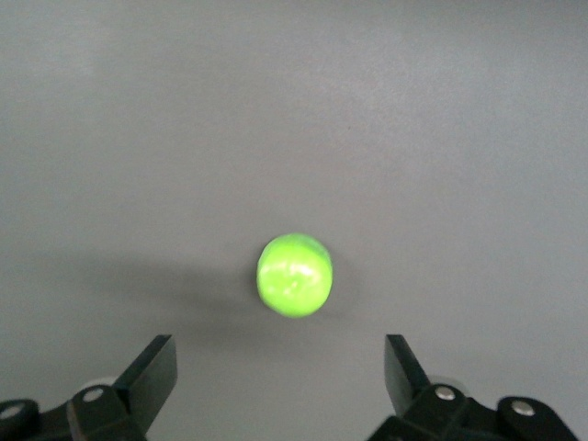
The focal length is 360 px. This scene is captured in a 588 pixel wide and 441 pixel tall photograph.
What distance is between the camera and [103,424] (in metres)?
0.089

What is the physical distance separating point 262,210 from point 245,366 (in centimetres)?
17.5

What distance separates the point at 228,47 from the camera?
0.356 meters

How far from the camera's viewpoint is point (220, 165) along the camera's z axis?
369mm

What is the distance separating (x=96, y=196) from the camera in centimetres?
37.2

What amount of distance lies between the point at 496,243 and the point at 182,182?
0.342m

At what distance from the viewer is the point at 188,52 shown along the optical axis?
35.6 centimetres

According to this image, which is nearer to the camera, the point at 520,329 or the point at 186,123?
the point at 186,123

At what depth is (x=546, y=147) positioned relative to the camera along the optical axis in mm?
371

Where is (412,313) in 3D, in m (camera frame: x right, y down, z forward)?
(0.128, 0.101, 0.391)

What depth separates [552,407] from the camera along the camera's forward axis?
40.6cm

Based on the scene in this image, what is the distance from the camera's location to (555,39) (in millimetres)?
359

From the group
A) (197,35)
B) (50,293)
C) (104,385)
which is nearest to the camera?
(104,385)

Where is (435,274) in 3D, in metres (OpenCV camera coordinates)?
(0.151, 0.057, 0.386)

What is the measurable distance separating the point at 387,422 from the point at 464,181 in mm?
340

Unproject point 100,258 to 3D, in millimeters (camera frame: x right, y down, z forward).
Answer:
(-210, 39, 380)

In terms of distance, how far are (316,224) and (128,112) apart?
0.226 meters

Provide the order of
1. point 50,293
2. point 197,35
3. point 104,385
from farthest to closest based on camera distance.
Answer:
point 50,293 → point 197,35 → point 104,385

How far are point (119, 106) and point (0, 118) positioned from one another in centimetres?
12.3

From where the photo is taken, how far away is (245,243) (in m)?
0.379

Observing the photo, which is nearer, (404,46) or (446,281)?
(404,46)

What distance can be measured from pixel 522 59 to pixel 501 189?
13.4 cm
